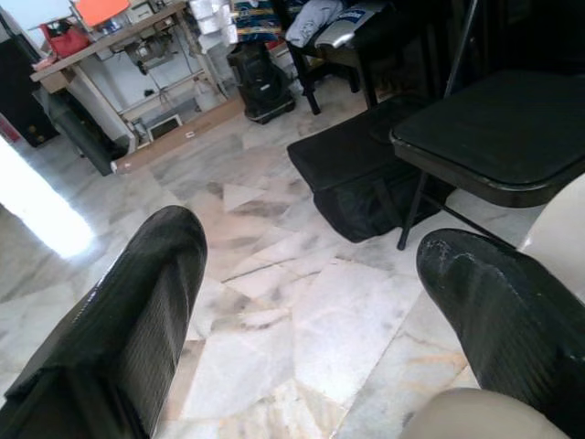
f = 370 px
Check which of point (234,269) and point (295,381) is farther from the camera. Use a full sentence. For point (234,269) versus point (295,381), the deeper object is point (234,269).
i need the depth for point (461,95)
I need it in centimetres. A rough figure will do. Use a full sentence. The image puts point (461,95) at a depth of 85 centimetres.
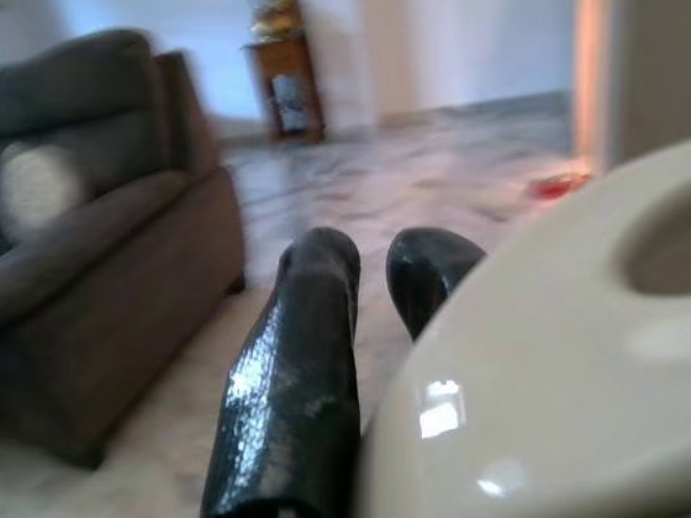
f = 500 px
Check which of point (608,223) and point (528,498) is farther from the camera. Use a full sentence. For point (608,223) versus point (528,498), the deeper object is point (608,223).
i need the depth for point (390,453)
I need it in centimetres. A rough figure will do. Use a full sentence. The image puts point (390,453) at a depth of 8 centimetres.
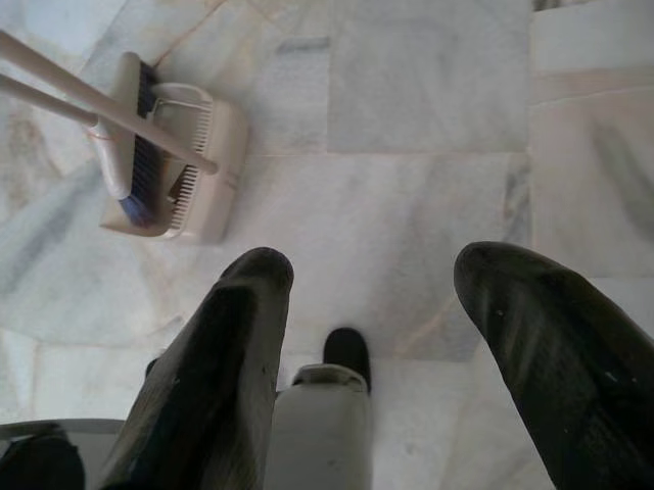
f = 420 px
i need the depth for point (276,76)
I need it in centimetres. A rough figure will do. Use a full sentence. The image puts point (276,76) at a depth of 73 centimetres.
